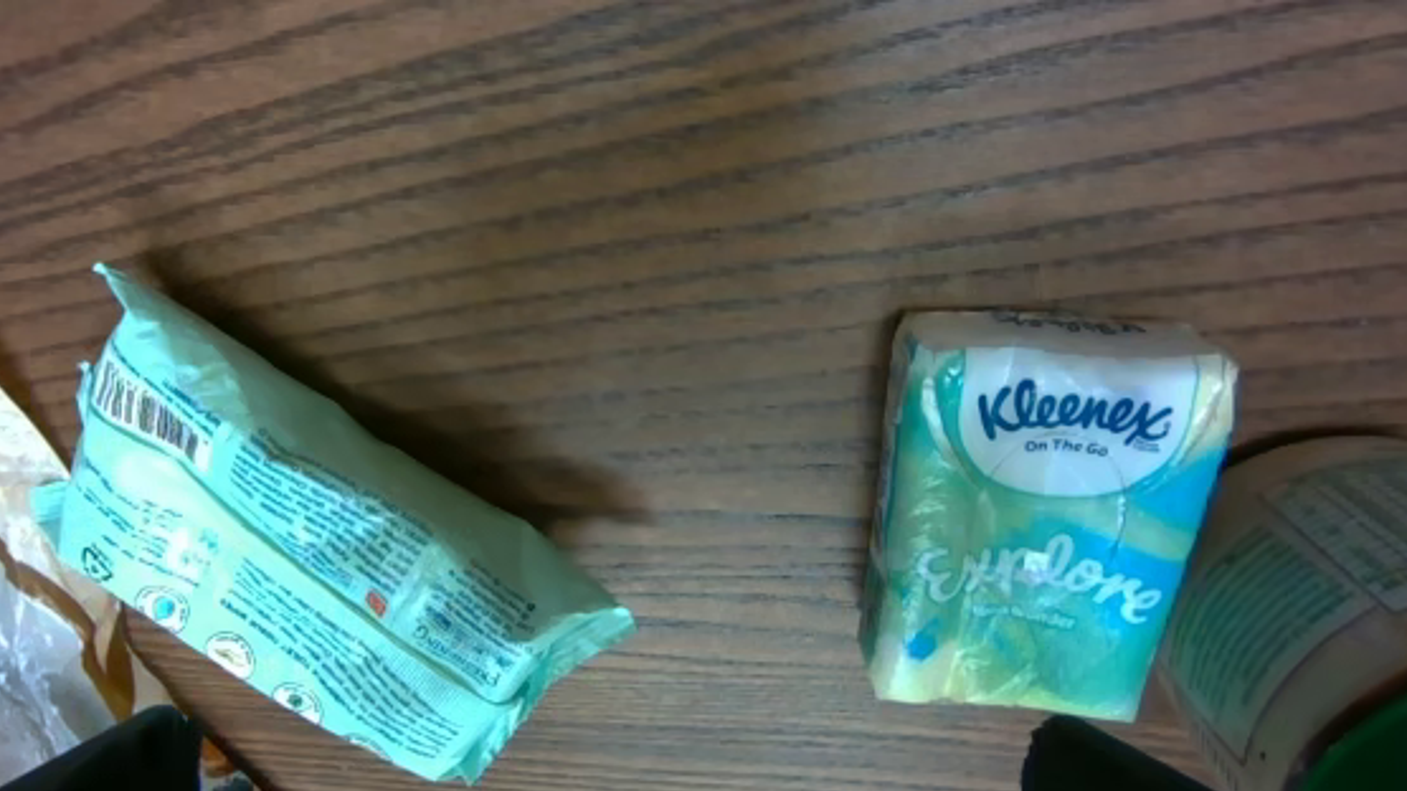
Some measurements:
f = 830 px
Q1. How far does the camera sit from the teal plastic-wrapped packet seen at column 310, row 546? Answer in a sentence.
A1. The z-distance from the camera to the teal plastic-wrapped packet seen at column 310, row 546 is 167 mm.

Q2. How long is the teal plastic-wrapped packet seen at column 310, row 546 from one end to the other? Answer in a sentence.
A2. In the real world, the longest dimension of the teal plastic-wrapped packet seen at column 310, row 546 is about 113 mm.

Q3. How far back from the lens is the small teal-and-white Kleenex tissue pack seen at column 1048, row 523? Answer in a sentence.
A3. The range from the camera to the small teal-and-white Kleenex tissue pack seen at column 1048, row 523 is 140 mm.

